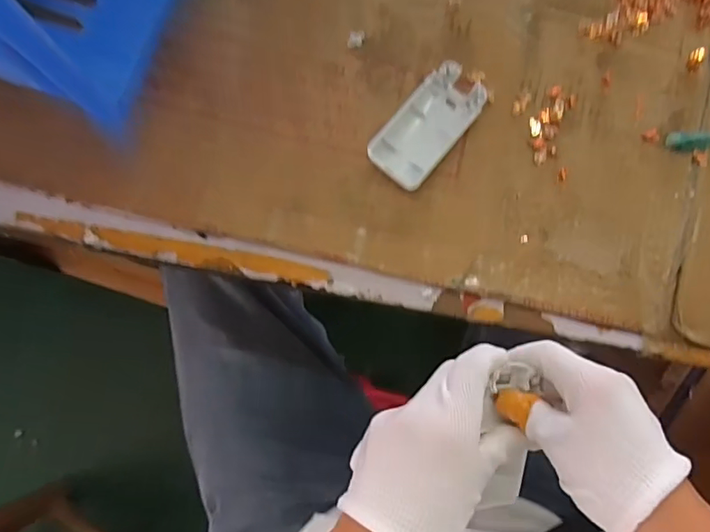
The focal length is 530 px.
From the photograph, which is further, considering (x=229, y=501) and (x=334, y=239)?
(x=229, y=501)

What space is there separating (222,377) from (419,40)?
355mm

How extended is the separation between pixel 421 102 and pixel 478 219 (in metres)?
0.097

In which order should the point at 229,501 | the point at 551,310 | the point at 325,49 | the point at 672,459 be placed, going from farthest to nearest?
the point at 229,501
the point at 325,49
the point at 551,310
the point at 672,459

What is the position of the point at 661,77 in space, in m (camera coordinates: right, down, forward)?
(0.241, -0.148, 0.388)

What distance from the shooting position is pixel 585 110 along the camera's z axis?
0.390 m

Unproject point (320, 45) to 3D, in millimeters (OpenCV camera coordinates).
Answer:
(-23, -168, 416)

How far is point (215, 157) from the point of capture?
1.319ft

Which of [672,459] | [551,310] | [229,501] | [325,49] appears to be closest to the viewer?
[672,459]

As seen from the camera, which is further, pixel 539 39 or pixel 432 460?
pixel 539 39

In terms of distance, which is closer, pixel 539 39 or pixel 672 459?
pixel 672 459

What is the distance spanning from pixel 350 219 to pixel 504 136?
0.437ft

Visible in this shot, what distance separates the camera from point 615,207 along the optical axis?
0.380m

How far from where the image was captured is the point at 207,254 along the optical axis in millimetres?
405

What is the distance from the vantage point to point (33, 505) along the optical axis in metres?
0.879

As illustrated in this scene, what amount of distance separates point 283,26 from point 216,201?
0.474 ft

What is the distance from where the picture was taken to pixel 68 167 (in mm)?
409

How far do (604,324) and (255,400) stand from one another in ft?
1.070

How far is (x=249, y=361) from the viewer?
53.2 centimetres

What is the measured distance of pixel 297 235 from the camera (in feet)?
1.306

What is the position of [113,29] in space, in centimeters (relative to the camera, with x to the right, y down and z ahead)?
(-16.0, -15.9, 39.0)

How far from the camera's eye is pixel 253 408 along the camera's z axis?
51.5 cm

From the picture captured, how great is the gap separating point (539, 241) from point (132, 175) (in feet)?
0.975
